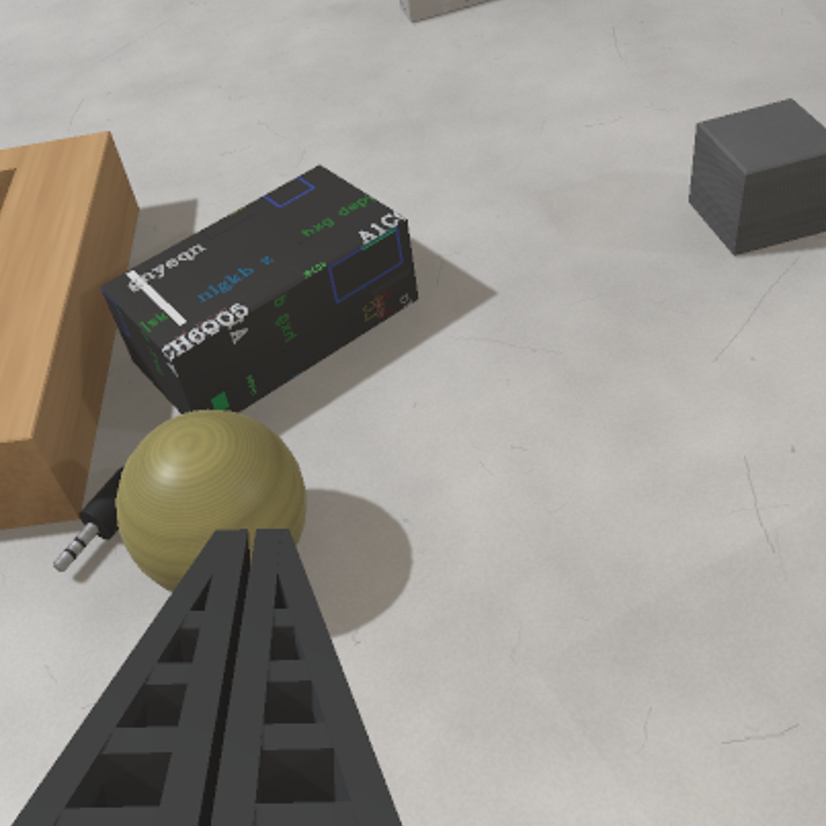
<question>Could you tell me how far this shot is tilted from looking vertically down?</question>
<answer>43°.</answer>
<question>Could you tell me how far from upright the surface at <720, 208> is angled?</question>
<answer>0°.</answer>
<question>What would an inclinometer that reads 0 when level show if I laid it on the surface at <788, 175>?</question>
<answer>89°.</answer>
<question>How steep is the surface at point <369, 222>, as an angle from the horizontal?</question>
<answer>1°.</answer>
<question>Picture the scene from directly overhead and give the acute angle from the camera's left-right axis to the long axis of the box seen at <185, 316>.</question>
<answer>39°.</answer>
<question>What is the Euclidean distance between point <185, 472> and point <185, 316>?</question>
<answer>2.6 inches.</answer>
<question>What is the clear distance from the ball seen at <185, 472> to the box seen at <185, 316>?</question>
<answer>0.8 inches.</answer>
